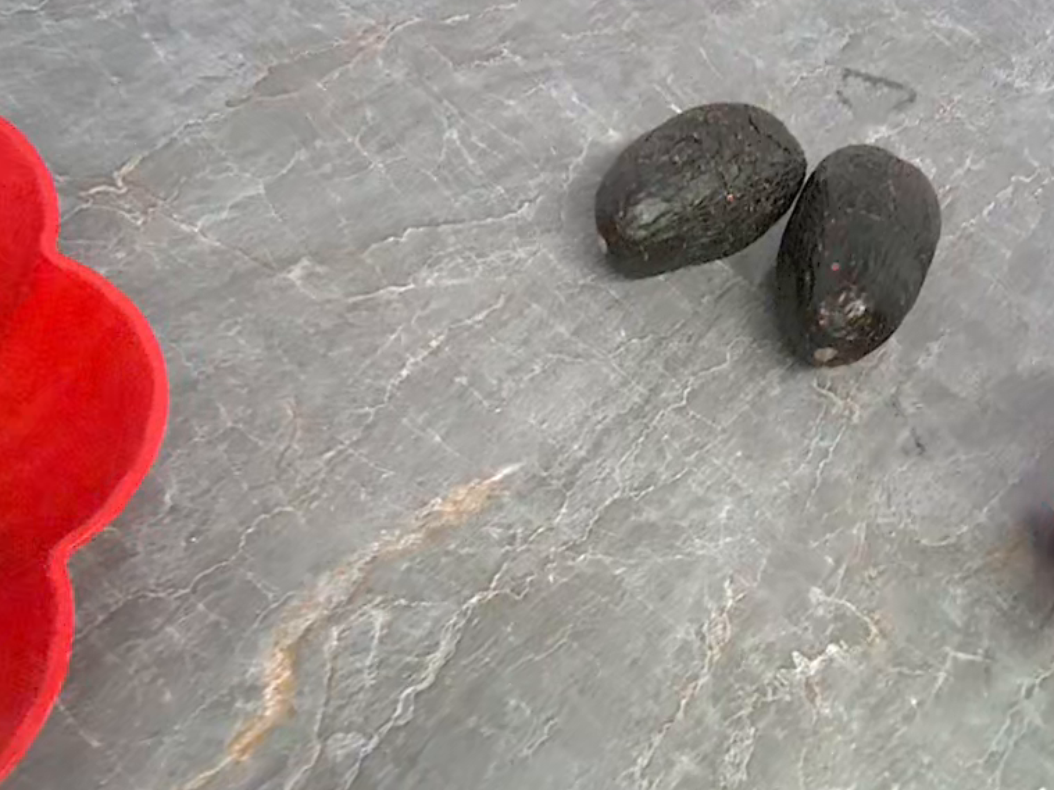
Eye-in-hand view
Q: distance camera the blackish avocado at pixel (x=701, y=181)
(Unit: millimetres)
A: 340 mm
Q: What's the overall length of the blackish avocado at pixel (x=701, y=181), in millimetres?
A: 83 mm
